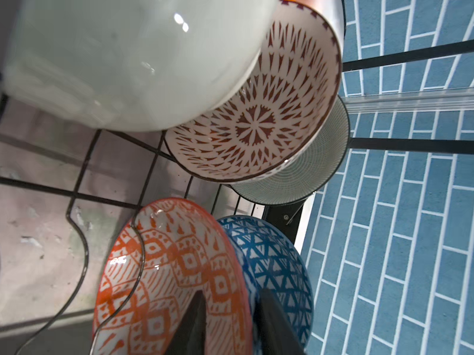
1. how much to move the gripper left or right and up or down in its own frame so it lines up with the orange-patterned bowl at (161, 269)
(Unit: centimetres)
4.6 centimetres left, 2.2 centimetres down
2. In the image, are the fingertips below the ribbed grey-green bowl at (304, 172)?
Yes
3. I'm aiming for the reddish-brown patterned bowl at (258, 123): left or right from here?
Right
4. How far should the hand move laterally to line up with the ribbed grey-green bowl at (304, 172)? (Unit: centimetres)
6.5 centimetres right
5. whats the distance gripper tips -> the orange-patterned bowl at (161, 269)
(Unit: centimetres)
6.1 centimetres
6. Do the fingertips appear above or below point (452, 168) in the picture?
Below
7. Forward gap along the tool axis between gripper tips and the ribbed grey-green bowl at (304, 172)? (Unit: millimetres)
97 millimetres
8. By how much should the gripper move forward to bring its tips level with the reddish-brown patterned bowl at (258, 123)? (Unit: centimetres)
10.2 centimetres
